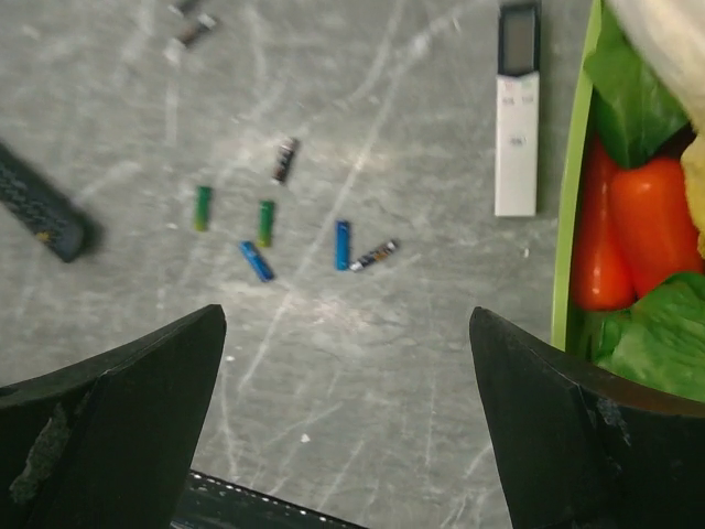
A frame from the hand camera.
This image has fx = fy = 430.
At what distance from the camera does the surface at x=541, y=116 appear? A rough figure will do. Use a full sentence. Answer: The depth at the surface at x=541, y=116 is 13 inches.
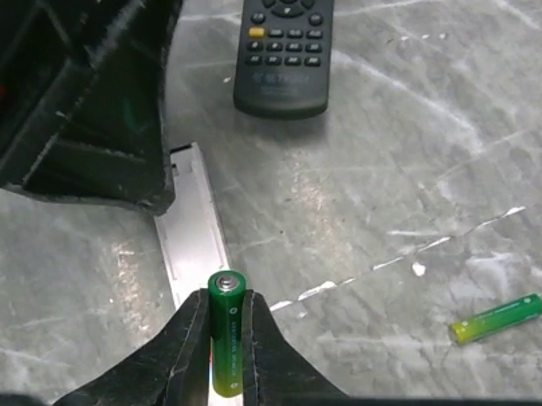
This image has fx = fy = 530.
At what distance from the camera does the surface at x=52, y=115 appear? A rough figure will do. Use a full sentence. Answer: The depth at the surface at x=52, y=115 is 6 inches.
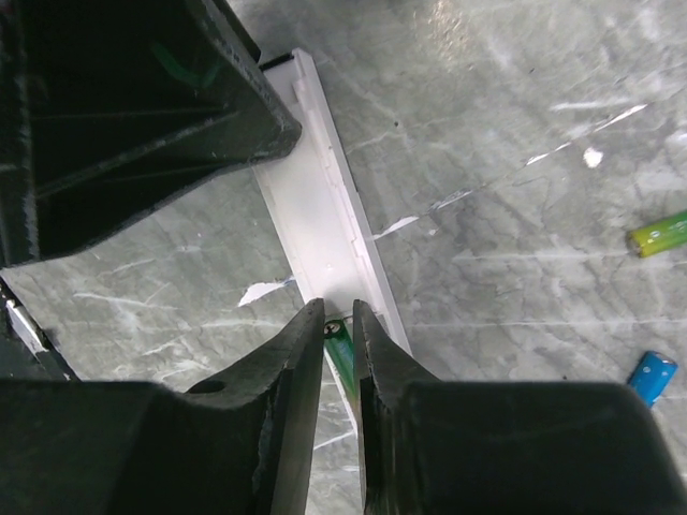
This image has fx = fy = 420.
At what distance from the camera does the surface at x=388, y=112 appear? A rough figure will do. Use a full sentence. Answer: The depth at the surface at x=388, y=112 is 6 inches.
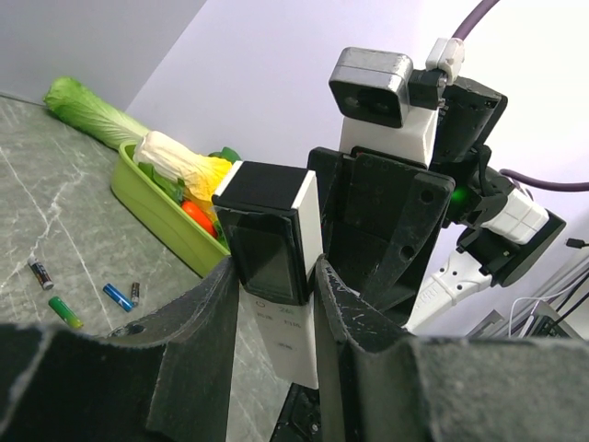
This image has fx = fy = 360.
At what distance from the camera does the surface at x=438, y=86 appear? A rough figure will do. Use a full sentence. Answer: The depth at the surface at x=438, y=86 is 7 inches.
